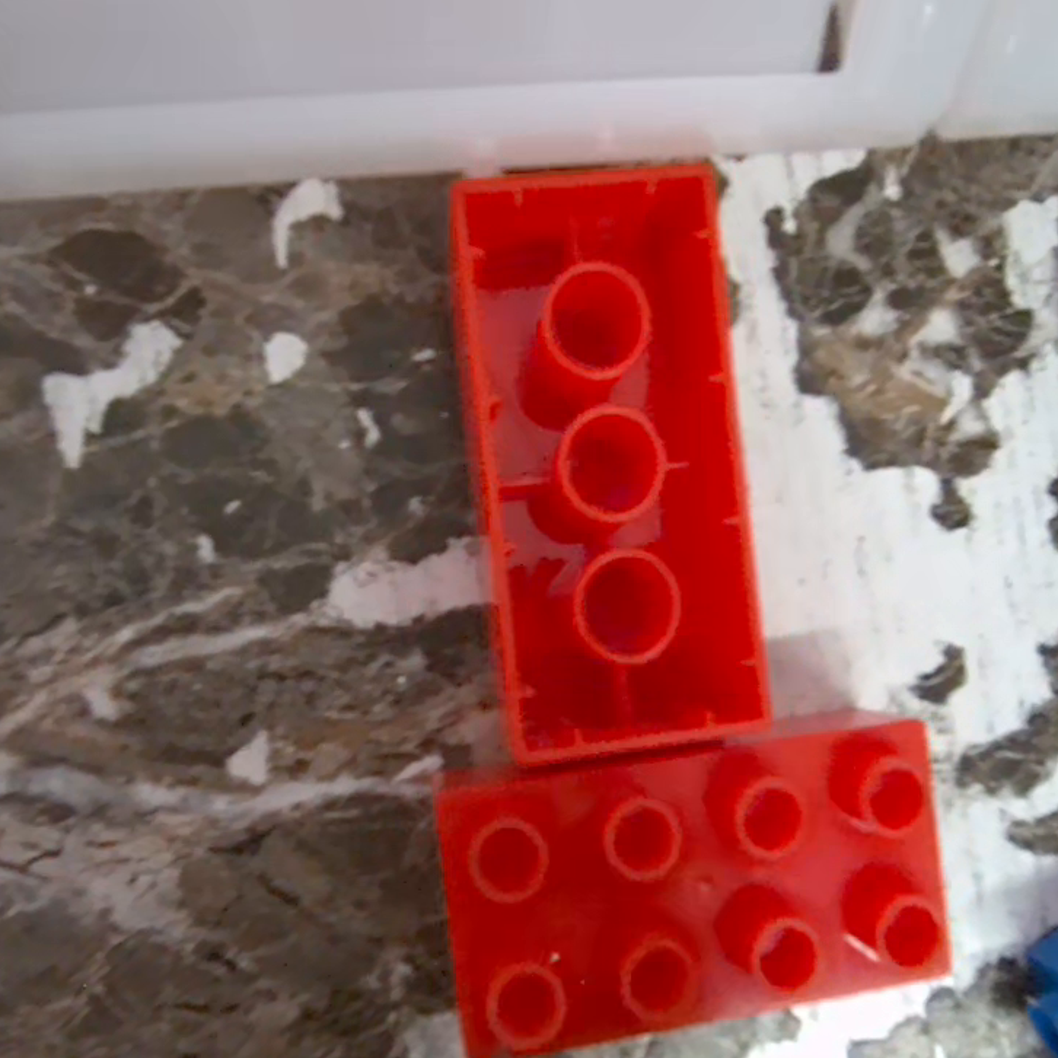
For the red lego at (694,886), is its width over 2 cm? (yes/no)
yes
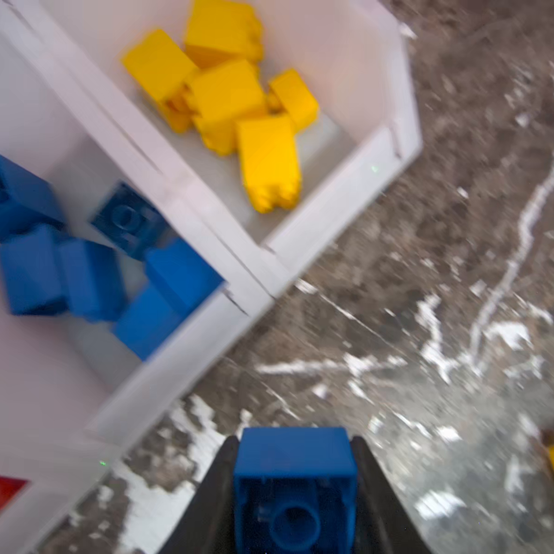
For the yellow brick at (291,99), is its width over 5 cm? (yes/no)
no
